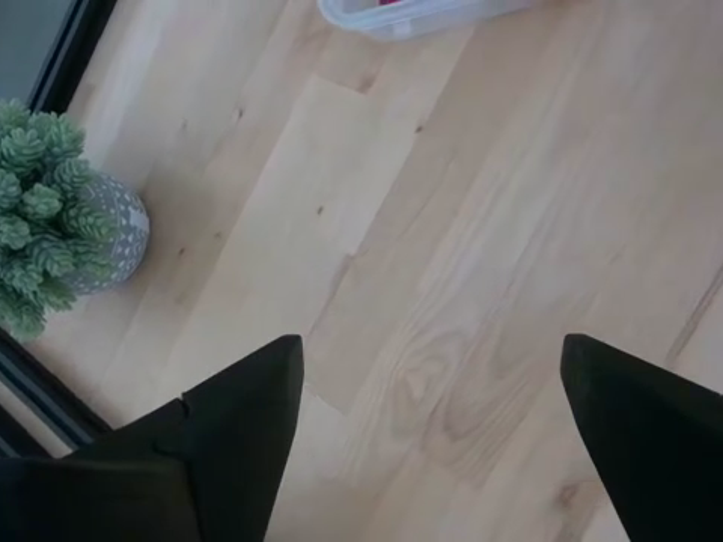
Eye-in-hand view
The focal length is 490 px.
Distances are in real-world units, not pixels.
**Question:** What distance is there between the point at 169,98 and the point at 366,315?
**Answer:** About 0.239 m

**Question:** Which has more distance from the camera: the point at 143,231 or the point at 366,315?
**Answer:** The point at 143,231

**Question:** Is the separation between the point at 169,98 and the camera under 0.75 m? Yes or no?
**Answer:** Yes

**Question:** What's the range from the camera to the point at 597,511?
**Answer:** About 0.255 m

**Question:** Straight-line distance, the point at 289,481 to the point at 464,365?
**Answer:** About 0.143 m

**Question:** How distant is the point at 252,216 from the point at 143,231?
**Answer:** About 0.088 m

**Question:** Give me the range from the camera to the point at 464,365.
**Answer:** About 0.290 m

**Question:** In this picture, how far from the camera is the point at 289,481?
**Answer:** About 0.327 m

